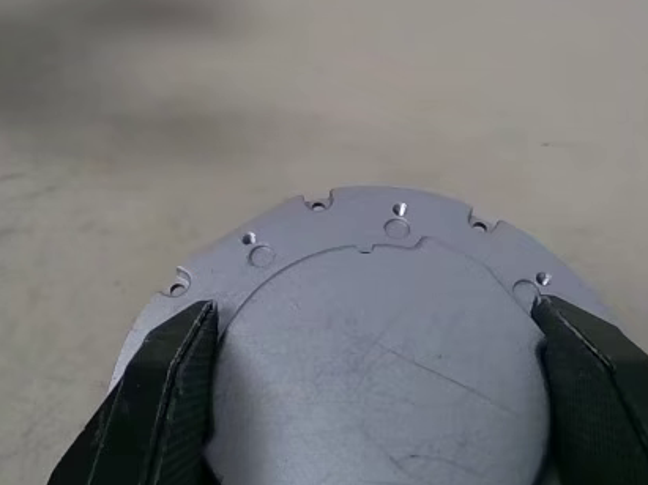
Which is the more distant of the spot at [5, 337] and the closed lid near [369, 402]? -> the spot at [5, 337]
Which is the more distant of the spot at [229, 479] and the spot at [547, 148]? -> the spot at [547, 148]
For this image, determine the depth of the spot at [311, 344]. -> 0.097 meters
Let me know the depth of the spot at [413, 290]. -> 0.101 meters
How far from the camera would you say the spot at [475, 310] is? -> 0.099 meters
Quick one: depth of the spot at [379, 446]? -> 0.087 meters
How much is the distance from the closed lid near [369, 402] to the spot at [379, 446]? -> 0.006 meters
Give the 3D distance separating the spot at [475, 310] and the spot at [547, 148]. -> 0.082 meters
